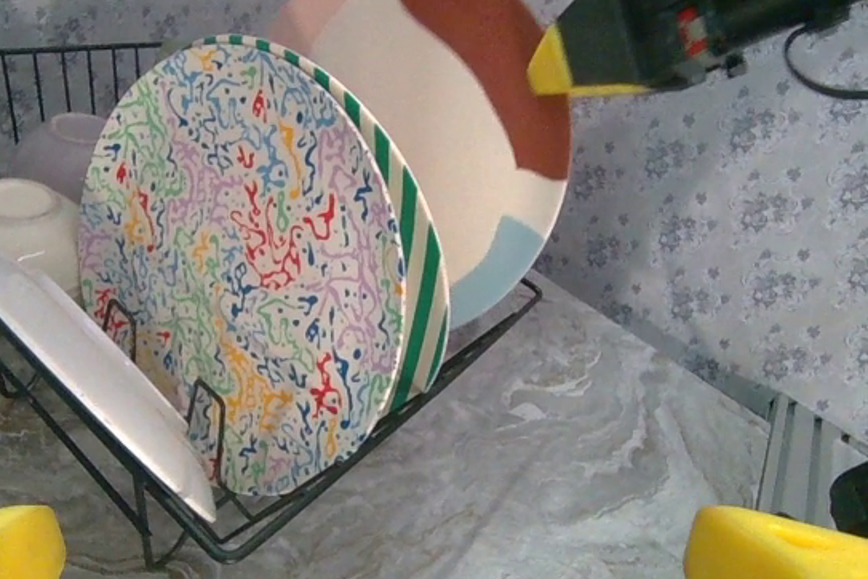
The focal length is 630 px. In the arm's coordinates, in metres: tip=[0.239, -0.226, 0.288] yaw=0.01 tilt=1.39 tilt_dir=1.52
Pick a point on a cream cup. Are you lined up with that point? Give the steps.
Cream cup: pixel (7, 216)
Where the gripper would land if lowered straight down: below the image
Gap right in the image ≈ -0.195 m
Gap up in the image ≈ 0.300 m
Image right, in the arm's axes = (cos(yaw), sin(yaw)) = (cos(0.01), sin(0.01)) = (1.000, 0.010)
Image up, in the arm's axes = (-sin(yaw), cos(yaw)) = (-0.010, 1.000)
Move = gap right × image right + gap up × image up = -0.195 × (1.000, 0.010) + 0.300 × (-0.010, 1.000) = (-0.198, 0.298) m
Goal = tip + move = (0.239, -0.226) + (-0.198, 0.298) = (0.041, 0.072) m
Distance to move = √((-0.198)² + 0.298²) = 0.358 m
Lined up (within 0.02 m)? 0.358 ≥ 0.02, so no
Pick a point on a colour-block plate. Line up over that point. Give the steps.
Colour-block plate: pixel (453, 131)
Where the gripper would land if lowered straight down: below the image
Gap right in the image ≈ 0.066 m
Gap up in the image ≈ 0.328 m
Image right, in the arm's axes = (cos(yaw), sin(yaw)) = (cos(0.01), sin(0.01)) = (1.000, 0.010)
Image up, in the arm's axes = (-sin(yaw), cos(yaw)) = (-0.010, 1.000)
Move = gap right × image right + gap up × image up = 0.066 × (1.000, 0.010) + 0.328 × (-0.010, 1.000) = (0.063, 0.329) m
Goal = tip + move = (0.239, -0.226) + (0.063, 0.329) = (0.302, 0.103) m
Distance to move = √(0.063² + 0.329²) = 0.335 m
Lined up before moving (within 0.02 m)? 0.335 ≥ 0.02, so no
